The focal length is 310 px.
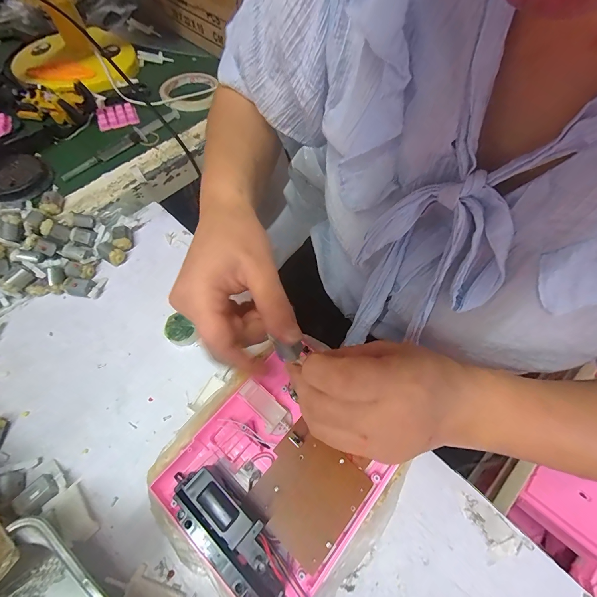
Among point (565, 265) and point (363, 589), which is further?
point (363, 589)

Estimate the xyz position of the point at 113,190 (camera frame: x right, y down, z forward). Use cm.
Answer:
(-23.9, -14.0, 40.1)

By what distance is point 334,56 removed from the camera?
0.704ft

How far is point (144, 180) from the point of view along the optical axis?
413mm

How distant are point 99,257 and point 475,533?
463 mm

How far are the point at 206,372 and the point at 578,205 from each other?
1.001 ft

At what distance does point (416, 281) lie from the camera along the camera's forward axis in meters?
0.254

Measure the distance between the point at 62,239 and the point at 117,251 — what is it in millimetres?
72

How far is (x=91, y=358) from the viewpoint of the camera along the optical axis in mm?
313

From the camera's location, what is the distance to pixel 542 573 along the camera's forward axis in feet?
0.808

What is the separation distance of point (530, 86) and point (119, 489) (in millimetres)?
397

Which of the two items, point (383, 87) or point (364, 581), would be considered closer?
point (383, 87)

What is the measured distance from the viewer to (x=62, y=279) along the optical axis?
33.9 cm

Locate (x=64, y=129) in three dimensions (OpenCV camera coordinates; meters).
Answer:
(-0.351, -0.253, 0.465)

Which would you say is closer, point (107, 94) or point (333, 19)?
point (333, 19)

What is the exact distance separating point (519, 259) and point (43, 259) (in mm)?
462

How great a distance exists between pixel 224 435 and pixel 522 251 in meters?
0.254

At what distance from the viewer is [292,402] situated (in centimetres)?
26.9

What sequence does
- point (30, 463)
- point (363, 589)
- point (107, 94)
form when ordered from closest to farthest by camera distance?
1. point (363, 589)
2. point (30, 463)
3. point (107, 94)

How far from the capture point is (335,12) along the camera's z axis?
7.74 inches

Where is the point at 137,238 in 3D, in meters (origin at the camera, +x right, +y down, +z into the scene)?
(-0.199, -0.074, 0.383)

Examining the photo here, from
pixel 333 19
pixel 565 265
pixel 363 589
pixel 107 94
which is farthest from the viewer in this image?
pixel 107 94

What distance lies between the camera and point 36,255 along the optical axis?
0.350m
